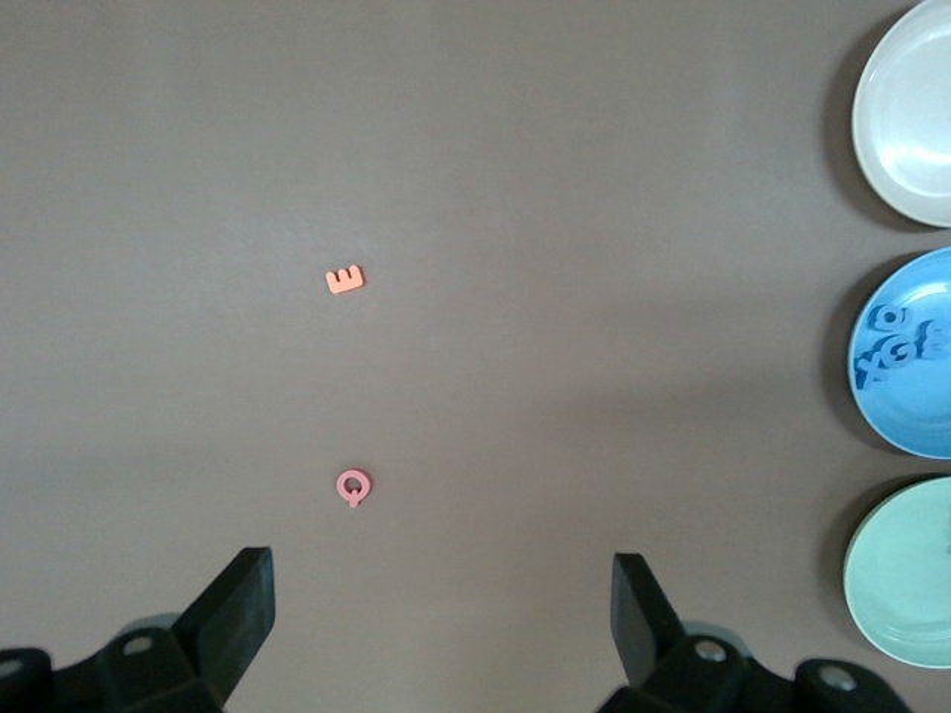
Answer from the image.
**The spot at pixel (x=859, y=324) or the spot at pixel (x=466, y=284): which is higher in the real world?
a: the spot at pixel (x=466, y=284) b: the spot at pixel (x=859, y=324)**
b

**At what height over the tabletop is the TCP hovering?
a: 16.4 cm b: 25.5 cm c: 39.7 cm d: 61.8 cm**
c

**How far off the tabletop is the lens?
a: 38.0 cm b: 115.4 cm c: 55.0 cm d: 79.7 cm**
c

